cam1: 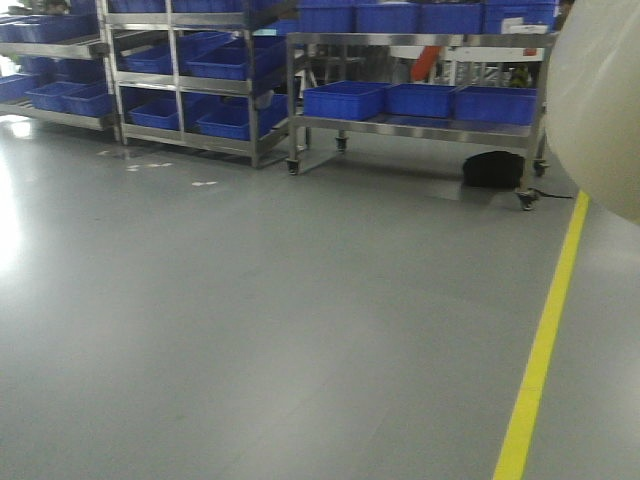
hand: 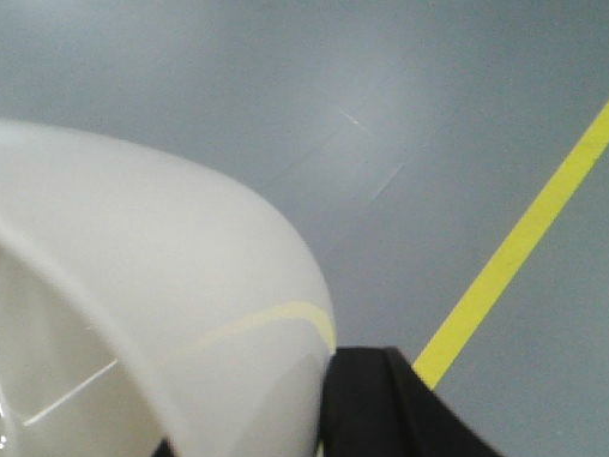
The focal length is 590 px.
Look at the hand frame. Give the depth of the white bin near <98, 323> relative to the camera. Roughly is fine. It's roughly 3 inches from the lens.
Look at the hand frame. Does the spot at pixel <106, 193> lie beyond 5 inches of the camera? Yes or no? no
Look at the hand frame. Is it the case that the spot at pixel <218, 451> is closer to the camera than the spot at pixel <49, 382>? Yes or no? yes
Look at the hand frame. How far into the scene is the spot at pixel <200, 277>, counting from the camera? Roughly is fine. The depth is 4 inches.
